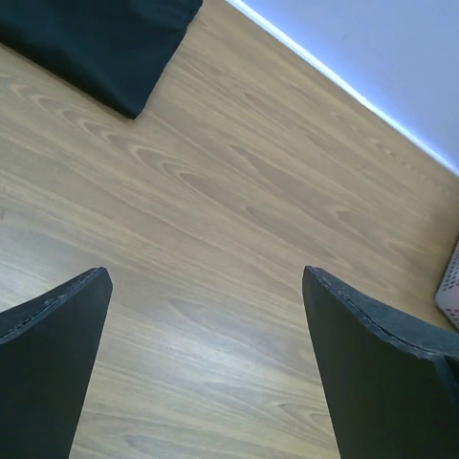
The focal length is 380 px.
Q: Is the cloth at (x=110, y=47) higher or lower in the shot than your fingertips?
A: In the shot, the cloth at (x=110, y=47) appears higher than the fingertips.
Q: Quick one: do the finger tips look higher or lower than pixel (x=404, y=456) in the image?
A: The finger tips are higher in the image.
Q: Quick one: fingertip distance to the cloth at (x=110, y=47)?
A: The distance separating the cloth at (x=110, y=47) from the fingertips is 0.368 m.
